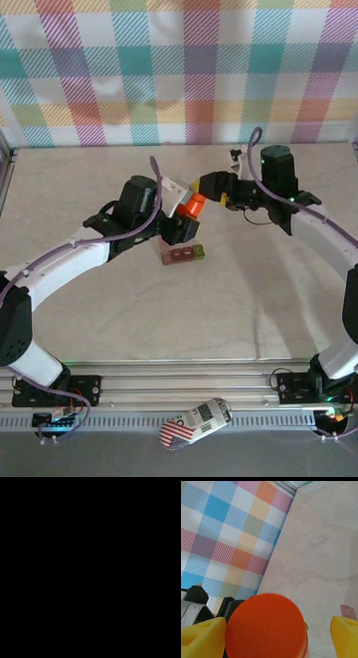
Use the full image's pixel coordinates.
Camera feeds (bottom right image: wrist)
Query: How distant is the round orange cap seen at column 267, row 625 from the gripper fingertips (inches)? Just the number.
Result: 0.3
